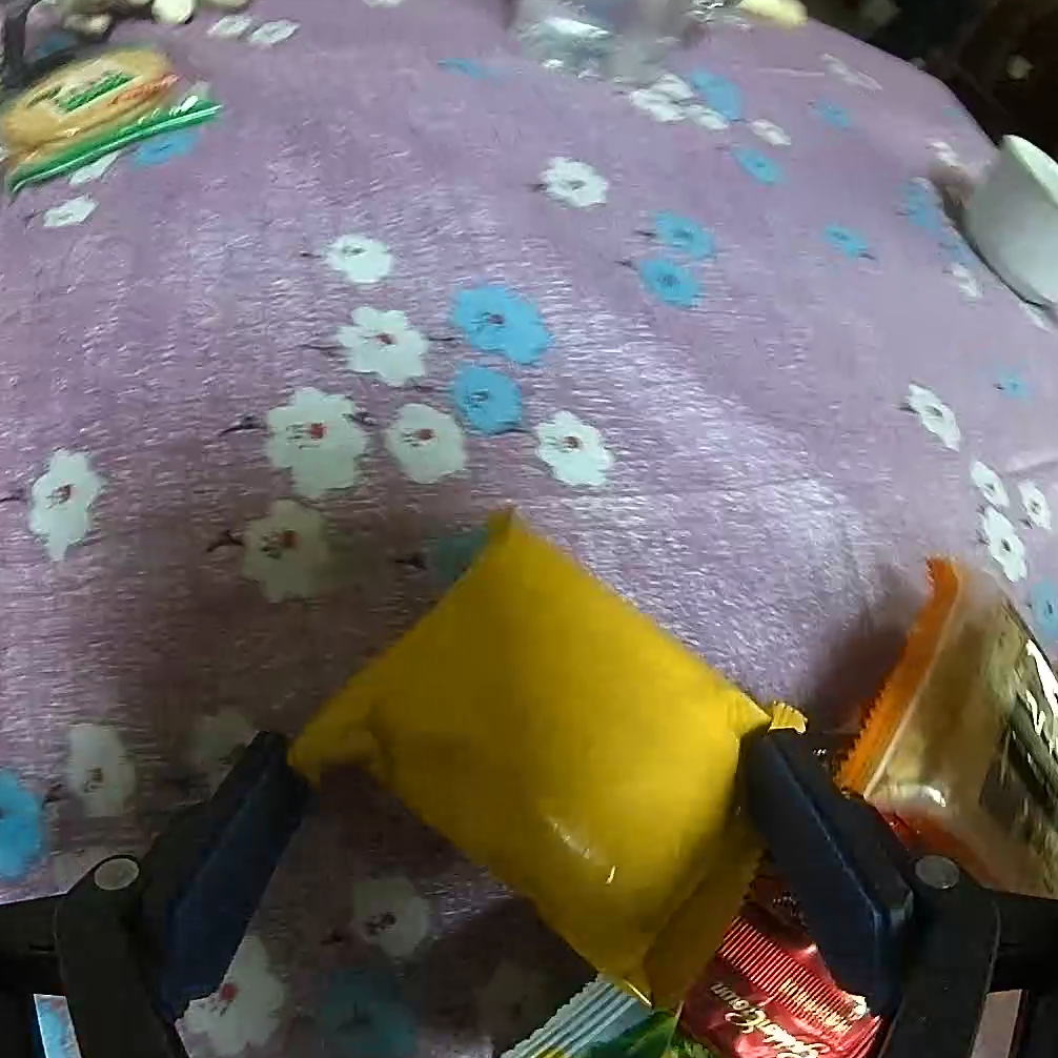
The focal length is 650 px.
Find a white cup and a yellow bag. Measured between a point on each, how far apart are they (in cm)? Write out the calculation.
White cup: at (1014, 221), depth ≈ 22.3 cm
Yellow bag: at (541, 725), depth ≈ 9.8 cm
Difference across the image ≈ 31.6 cm
Depth difference = 22.3 − 9.8 = 12.5 cm
Straight-line distance = √(difference across the image² + depth difference²) = √(31.6² + 12.5²) = 34.0 cm
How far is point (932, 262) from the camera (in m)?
0.234
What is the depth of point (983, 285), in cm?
24.0
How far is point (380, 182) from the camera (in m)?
0.177
